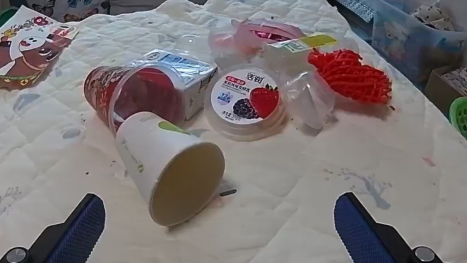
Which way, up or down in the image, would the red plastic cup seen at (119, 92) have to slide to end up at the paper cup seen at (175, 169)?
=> down
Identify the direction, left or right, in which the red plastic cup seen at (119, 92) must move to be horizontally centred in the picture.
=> right
